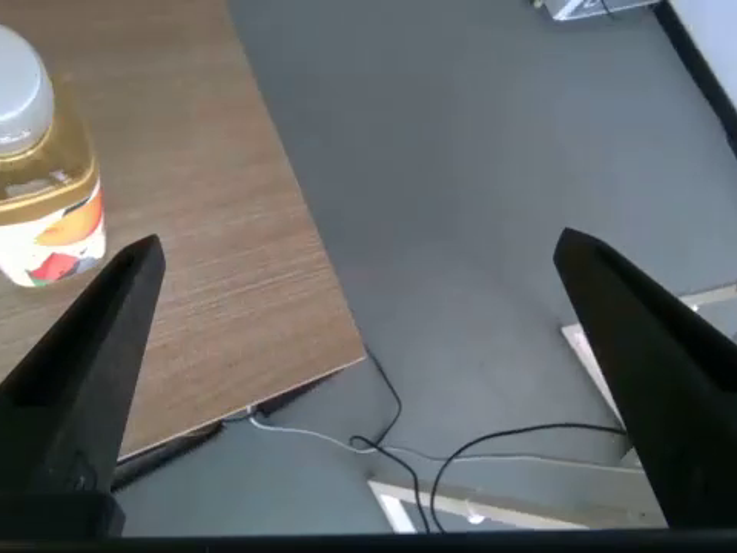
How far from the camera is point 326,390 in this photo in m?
1.06

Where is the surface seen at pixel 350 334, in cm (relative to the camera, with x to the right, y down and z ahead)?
(-1.4, 4.4, 38.8)

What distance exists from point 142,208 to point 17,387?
11.61 inches

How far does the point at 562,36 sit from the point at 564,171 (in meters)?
0.54

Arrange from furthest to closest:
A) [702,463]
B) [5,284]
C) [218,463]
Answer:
[218,463] → [5,284] → [702,463]

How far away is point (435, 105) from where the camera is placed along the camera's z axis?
143.5cm

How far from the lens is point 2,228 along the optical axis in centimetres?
19.3

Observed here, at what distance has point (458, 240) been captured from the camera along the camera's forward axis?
4.359 feet

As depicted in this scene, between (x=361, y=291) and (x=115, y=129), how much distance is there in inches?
33.31

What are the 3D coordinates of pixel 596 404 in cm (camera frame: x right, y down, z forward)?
(58.4, 33.0, 135.0)

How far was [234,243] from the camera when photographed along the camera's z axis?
364 millimetres

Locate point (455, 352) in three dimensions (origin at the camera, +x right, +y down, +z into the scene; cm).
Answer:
(20.4, 18.1, 122.1)

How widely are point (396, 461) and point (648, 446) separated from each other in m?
1.06

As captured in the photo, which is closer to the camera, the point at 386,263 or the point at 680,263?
the point at 386,263

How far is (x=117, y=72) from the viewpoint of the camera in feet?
1.17

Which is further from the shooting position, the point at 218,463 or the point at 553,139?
the point at 553,139

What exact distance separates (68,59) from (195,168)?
0.12 meters

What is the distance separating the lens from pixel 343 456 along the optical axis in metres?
1.04

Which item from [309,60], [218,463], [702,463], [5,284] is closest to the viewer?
[702,463]

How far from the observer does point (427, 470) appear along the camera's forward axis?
3.594 feet

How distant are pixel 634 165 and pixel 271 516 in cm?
152.9

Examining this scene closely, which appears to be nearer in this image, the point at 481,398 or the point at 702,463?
the point at 702,463

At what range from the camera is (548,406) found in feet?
4.23
